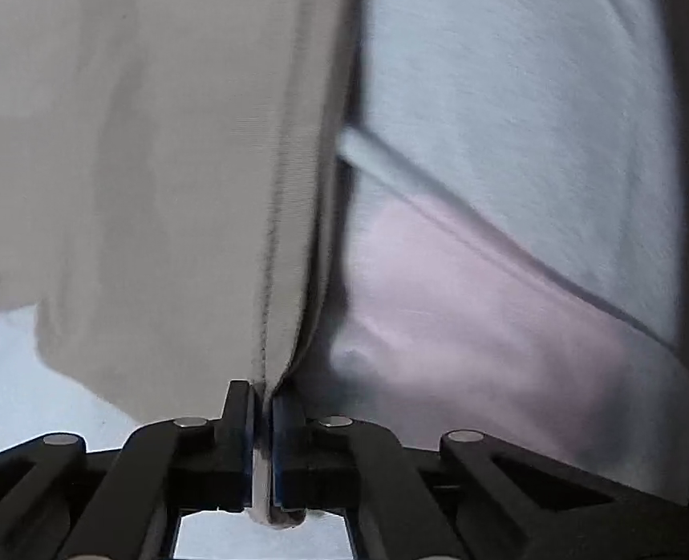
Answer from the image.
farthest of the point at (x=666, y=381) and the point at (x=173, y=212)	point at (x=173, y=212)
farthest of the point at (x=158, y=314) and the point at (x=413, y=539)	point at (x=158, y=314)
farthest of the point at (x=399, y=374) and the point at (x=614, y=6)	point at (x=399, y=374)
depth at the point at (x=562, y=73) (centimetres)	11.3
